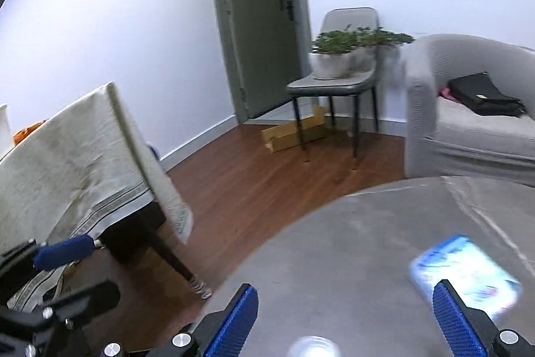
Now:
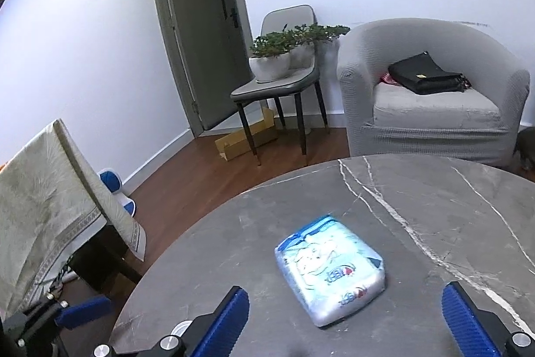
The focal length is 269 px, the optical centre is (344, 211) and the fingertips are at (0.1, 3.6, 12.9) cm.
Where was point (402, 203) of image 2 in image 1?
[510, 230]
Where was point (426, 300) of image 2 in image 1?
out of view
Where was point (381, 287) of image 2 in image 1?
[512, 308]
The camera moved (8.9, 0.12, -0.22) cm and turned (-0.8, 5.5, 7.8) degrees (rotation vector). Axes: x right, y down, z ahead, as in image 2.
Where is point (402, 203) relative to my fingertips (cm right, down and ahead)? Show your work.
Match in image 1: (510, 230)
Lens distortion: too large to triangulate
Estimated depth ≈ 24.3 cm
Right of the camera = (x − centre x) × depth ÷ focal length = (402 − 344) × 24.3 ÷ 269 = 5.2 cm
Down from the camera = (y − centre y) × depth ÷ focal length = (203 − 211) × 24.3 ÷ 269 = -0.7 cm
From the fingertips = (right, down, depth) − fingertips = (5.2, -0.7, 24.3) − (0.1, 3.6, 12.9) = (5.1, -4.3, 11.4) cm
Between the fingers? no
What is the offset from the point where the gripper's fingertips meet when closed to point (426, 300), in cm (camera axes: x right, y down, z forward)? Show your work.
Match in image 1: out of view, so can't triangulate
Estimated depth ≈ 16.6 cm
Right of the camera ≈ 5.5 cm
Down from the camera ≈ 5.9 cm
From the fingertips = (right, down, depth) − fingertips = (5.5, 5.9, 16.6) − (0.1, 3.6, 12.9) = (5.4, 2.3, 3.7) cm
Between the fingers? no
